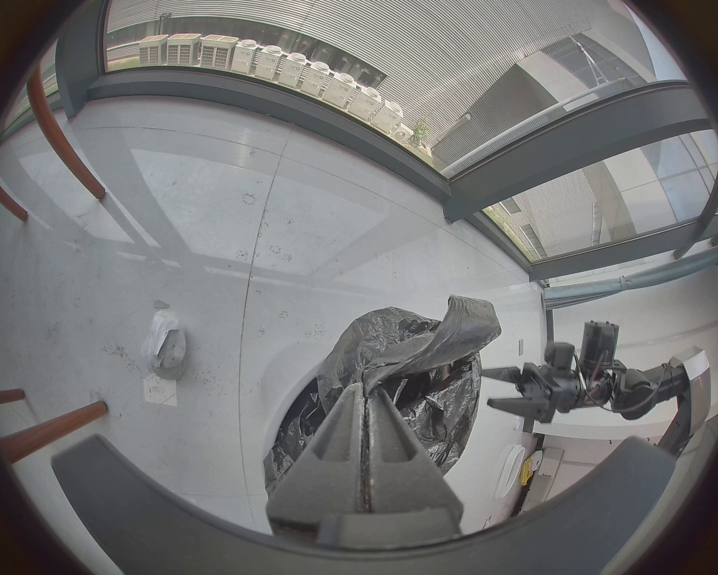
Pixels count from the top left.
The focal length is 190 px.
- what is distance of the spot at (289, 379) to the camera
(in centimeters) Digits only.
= 35.1
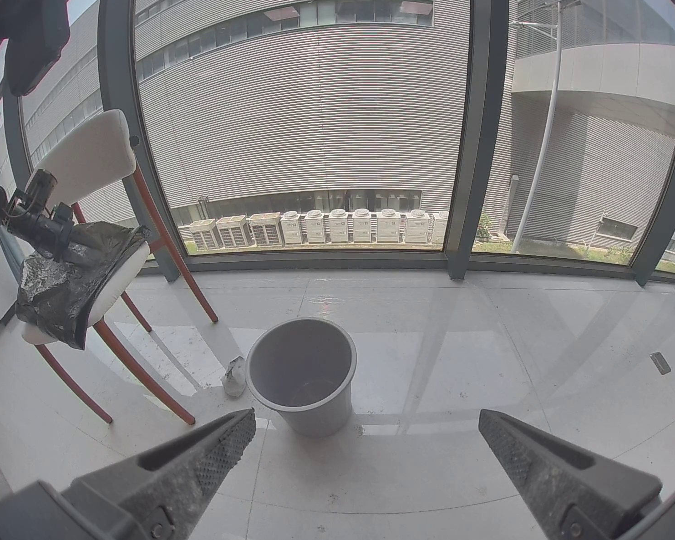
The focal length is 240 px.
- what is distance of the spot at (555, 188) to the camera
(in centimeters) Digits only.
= 79.0
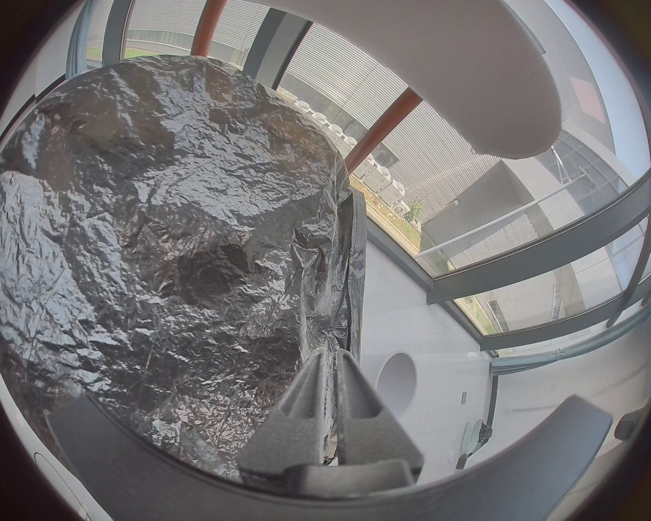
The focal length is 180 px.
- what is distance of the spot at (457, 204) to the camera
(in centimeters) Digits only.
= 65.4
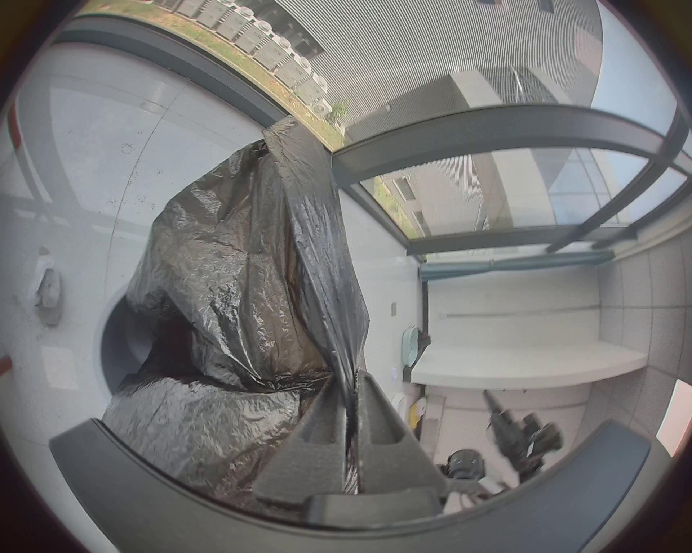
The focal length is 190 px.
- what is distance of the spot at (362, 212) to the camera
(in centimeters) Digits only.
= 112.6
